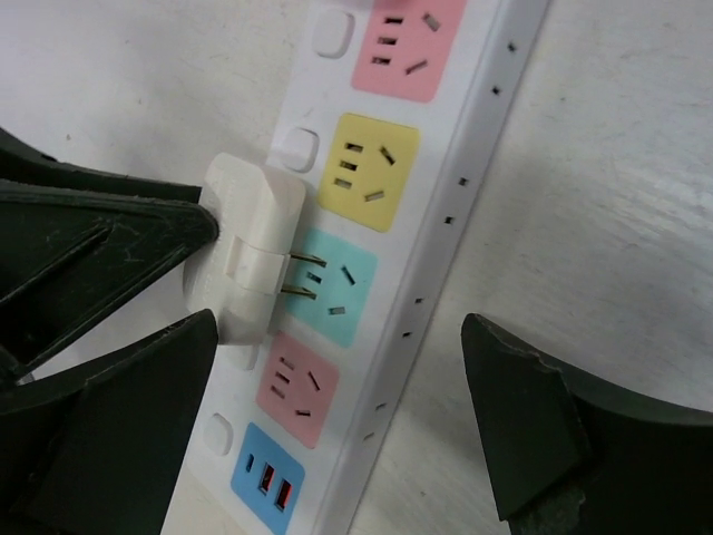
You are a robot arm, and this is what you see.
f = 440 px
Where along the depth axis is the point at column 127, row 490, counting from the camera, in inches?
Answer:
Roughly 4 inches
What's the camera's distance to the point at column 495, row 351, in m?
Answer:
Roughly 0.12 meters
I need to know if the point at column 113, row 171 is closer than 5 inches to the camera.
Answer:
Nope
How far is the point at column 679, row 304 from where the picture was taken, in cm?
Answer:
Roughly 12 centimeters
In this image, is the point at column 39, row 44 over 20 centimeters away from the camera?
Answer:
Yep
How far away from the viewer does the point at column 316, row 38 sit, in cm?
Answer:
Roughly 16 centimeters
